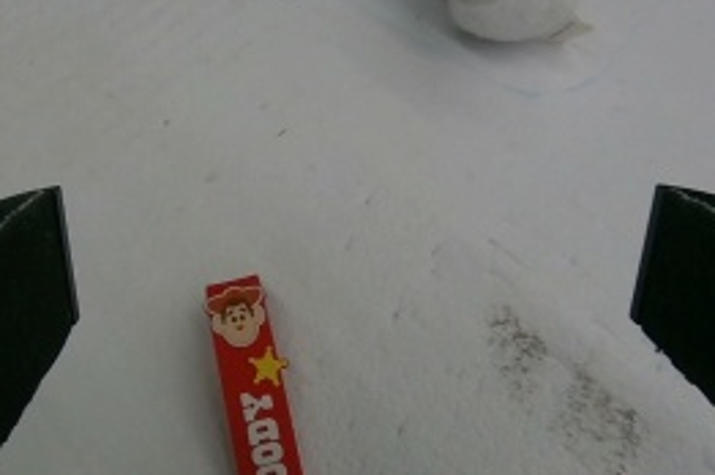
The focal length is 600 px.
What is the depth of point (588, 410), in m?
0.17
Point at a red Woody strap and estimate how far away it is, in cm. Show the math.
Location: (252, 364)
Edges: (223, 405), (282, 393)
Apparent size = √((282 − 223)² + (405 − 393)²) = 60 px
Physical size ≈ 1.6 cm
Depth = focal length × physical size ÷ apparent size = 600 × 1.6 ÷ 60 = 16.0 cm
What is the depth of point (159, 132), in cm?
22.3
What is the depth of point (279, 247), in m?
0.20
